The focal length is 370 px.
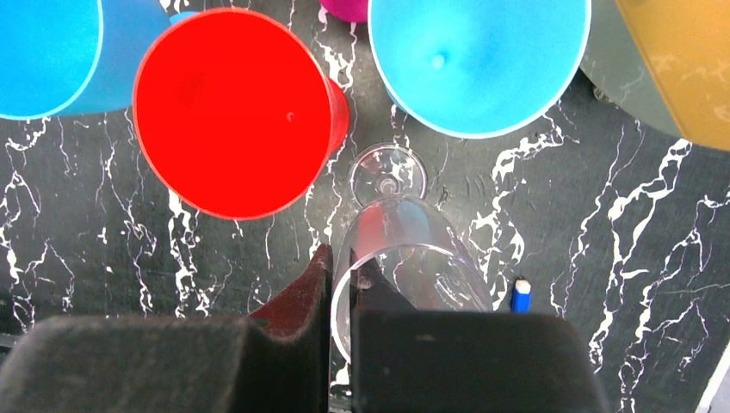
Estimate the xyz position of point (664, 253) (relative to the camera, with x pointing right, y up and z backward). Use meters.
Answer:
(0.264, -0.038, -0.326)

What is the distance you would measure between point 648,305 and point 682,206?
0.095 m

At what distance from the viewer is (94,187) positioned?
13.27 inches

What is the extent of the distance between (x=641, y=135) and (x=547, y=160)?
77mm

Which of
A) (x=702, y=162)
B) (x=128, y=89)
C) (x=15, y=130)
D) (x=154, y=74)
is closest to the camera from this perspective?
(x=154, y=74)

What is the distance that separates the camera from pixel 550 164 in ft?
1.022

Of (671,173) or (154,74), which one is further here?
(671,173)

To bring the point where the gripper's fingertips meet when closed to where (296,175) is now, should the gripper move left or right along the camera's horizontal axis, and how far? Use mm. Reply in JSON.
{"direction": "left", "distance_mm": 23}

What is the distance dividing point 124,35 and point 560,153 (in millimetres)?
307

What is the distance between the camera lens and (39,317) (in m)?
0.377

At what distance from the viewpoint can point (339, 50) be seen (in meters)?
0.297

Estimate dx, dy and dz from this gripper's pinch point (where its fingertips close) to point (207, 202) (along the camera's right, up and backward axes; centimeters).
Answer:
(-6.1, 2.1, -1.3)

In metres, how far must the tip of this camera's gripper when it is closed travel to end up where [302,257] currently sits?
0.203

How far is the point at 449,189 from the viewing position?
321 mm

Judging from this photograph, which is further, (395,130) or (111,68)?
(395,130)

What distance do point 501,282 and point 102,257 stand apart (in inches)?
14.91

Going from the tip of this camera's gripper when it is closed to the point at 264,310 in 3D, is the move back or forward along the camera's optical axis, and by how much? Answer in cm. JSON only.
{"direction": "back", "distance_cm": 6.6}

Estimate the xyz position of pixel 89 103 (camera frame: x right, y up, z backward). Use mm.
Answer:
(-124, 48, -166)

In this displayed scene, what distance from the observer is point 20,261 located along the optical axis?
36.1cm

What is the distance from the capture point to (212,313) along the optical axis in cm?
36.5

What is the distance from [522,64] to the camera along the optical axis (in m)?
0.175

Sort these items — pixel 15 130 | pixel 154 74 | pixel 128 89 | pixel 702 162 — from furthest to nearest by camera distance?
pixel 15 130 → pixel 702 162 → pixel 128 89 → pixel 154 74

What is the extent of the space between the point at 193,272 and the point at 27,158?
0.583ft

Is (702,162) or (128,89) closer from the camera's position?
(128,89)

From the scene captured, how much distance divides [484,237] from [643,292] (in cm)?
15.6

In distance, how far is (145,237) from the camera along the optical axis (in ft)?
1.139

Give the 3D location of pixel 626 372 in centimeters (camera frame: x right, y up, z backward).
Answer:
(25.3, -15.8, -35.8)
